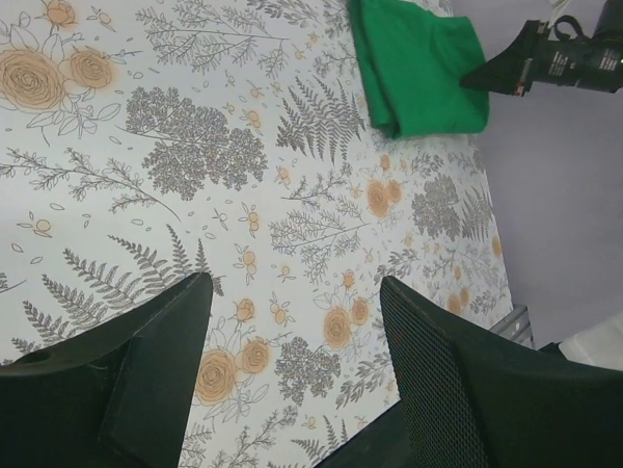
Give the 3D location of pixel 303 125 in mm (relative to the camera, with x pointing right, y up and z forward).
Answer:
(-8, 113, 424)

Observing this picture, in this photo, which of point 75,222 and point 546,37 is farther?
point 546,37

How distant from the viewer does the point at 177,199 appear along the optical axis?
1.009 ft

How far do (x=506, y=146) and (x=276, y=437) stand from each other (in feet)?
2.19

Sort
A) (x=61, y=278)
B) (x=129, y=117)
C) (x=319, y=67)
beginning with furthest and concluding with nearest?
(x=319, y=67)
(x=129, y=117)
(x=61, y=278)

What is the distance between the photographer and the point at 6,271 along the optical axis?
22.3 centimetres

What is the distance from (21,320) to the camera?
0.737 ft

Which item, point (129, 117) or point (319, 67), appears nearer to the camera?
point (129, 117)

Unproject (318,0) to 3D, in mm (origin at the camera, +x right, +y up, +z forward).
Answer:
(8, 274, 475)

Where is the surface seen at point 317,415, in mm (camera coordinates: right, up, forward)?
(5, -168, 378)

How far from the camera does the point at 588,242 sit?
2.332ft

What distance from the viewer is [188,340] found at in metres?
0.12

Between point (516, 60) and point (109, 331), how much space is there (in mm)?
661

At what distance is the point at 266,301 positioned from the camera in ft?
1.16

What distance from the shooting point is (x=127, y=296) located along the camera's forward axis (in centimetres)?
27.0

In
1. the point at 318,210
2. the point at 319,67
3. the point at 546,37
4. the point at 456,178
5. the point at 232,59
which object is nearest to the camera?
the point at 232,59

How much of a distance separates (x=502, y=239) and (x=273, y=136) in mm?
581

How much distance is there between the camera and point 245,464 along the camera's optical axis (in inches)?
12.44

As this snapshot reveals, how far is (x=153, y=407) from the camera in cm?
9.1

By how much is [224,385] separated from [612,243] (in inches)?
27.13

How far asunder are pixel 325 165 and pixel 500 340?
36.3 cm

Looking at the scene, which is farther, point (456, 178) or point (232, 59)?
point (456, 178)

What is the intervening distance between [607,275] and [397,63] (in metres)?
0.51
